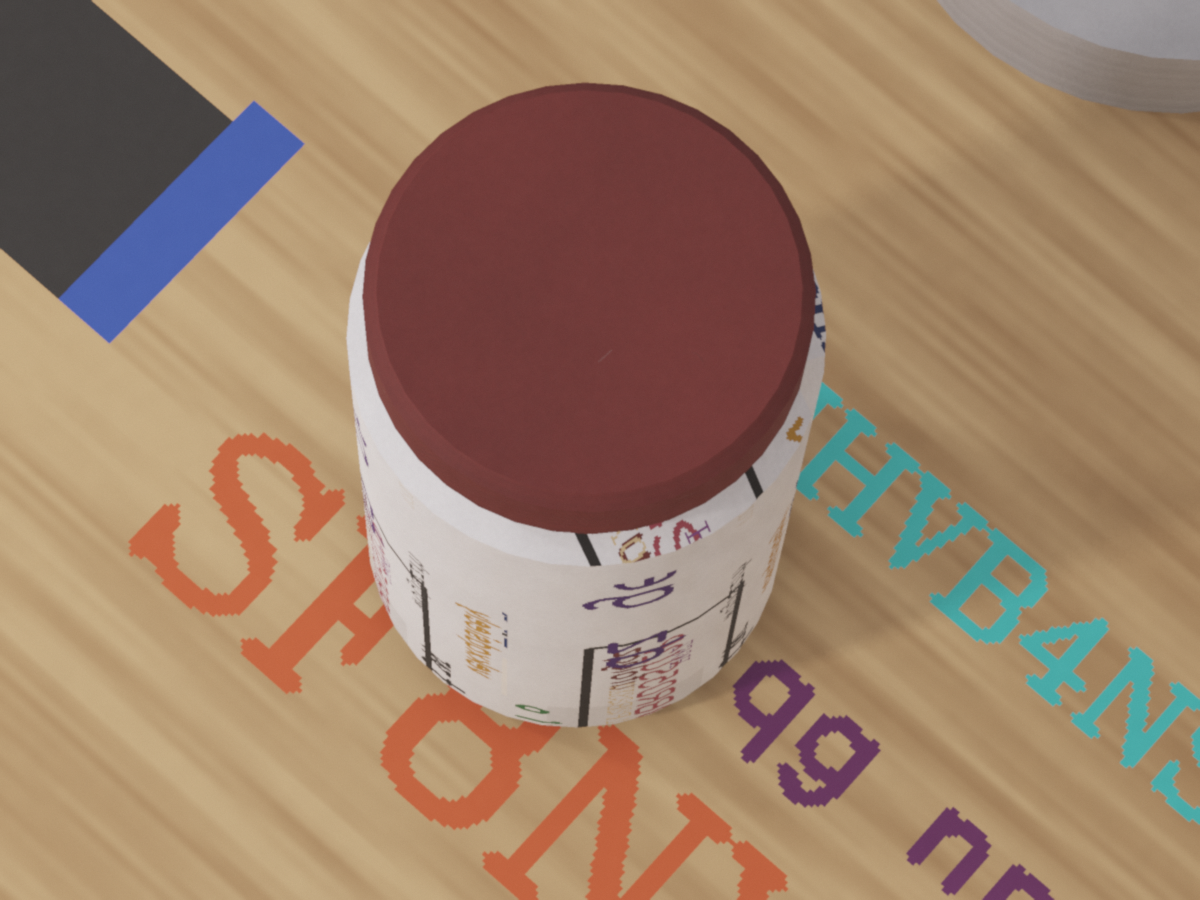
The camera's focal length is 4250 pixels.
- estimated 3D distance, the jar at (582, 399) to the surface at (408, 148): 15.3 centimetres
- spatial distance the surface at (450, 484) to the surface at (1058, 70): 18.0 centimetres
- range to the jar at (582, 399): 58.1 centimetres
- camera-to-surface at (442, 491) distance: 59.4 centimetres
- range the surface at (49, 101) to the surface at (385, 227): 15.4 centimetres
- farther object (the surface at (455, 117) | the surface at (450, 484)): The surface at (455, 117)
